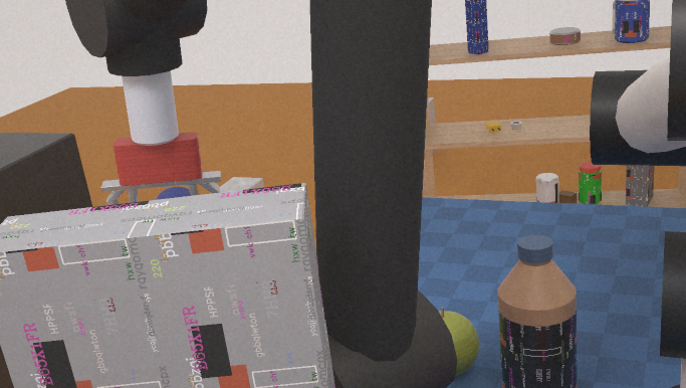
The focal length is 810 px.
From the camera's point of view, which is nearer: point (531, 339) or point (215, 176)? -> point (531, 339)
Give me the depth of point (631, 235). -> 104.9 cm
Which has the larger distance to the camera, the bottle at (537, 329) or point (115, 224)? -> the bottle at (537, 329)
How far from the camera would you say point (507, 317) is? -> 71.7 cm
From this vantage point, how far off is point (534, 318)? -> 70.0 cm
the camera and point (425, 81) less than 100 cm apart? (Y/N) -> Y
